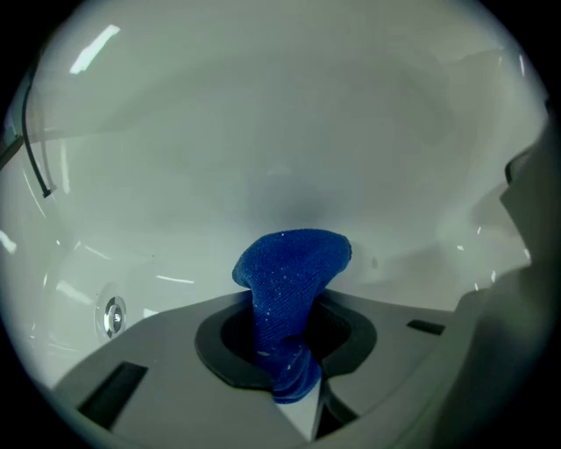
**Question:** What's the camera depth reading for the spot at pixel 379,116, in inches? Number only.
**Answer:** 3.7

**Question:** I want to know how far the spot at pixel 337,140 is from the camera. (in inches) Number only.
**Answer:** 4.2

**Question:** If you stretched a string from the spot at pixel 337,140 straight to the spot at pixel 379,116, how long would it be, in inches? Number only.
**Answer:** 2.4

